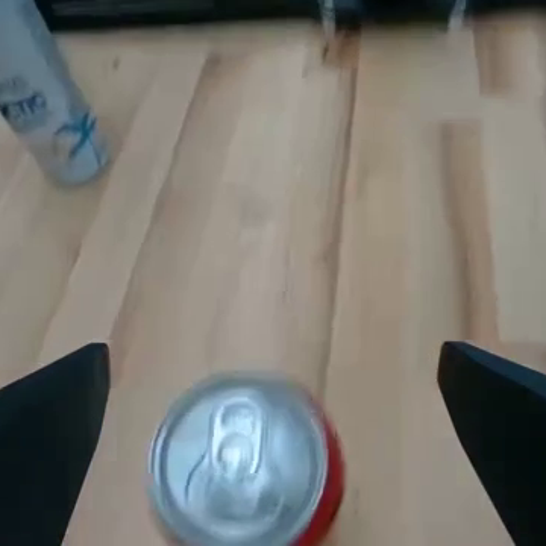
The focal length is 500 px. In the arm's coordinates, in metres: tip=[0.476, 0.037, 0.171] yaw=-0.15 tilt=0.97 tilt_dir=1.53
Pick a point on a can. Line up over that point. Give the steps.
Can: at (246, 454)
Spot straight below the gripper: (294, 431)
Offset right in the picture ≈ -0.014 m
Offset up in the picture ≈ -0.006 m
Picture right, in the arm's axes = (cos(yaw), sin(yaw)) = (cos(-0.15), sin(-0.15)) = (0.989, -0.149)
Picture up, in the arm's axes = (-sin(yaw), cos(yaw)) = (0.149, 0.989)
Move = offset right × picture right + offset up × picture up = -0.014 × (0.989, -0.149) + (-0.006) × (0.149, 0.989) = (-0.015, -0.004) m
Target = tip + move = (0.476, 0.037) + (-0.015, -0.004) = (0.461, 0.033) m
Distance to move = √((-0.015)² + (-0.004)²) = 0.016 m
Lined up to begin with (within 0.02 m)? 0.016 < 0.02, so yes
